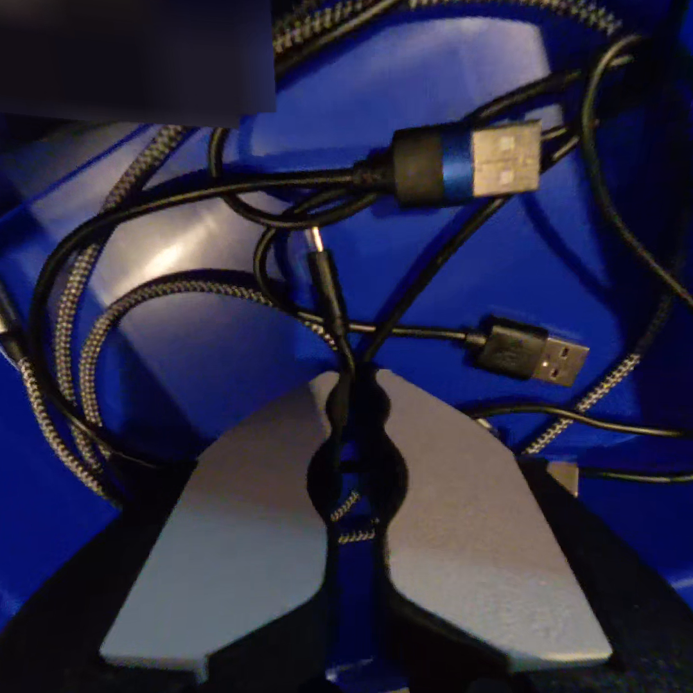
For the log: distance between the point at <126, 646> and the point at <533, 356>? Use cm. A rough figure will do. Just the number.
11

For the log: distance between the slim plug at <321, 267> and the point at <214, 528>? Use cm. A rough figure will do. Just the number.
7

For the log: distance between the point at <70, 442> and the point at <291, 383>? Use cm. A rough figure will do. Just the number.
7

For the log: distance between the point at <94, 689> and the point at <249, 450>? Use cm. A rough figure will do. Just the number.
5

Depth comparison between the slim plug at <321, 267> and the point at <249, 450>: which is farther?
slim plug at <321, 267>

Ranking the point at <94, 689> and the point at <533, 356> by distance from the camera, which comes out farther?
point at <533, 356>

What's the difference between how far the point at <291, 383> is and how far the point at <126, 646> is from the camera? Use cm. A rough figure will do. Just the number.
9

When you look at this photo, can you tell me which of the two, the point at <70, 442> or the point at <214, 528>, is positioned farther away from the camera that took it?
point at <70, 442>

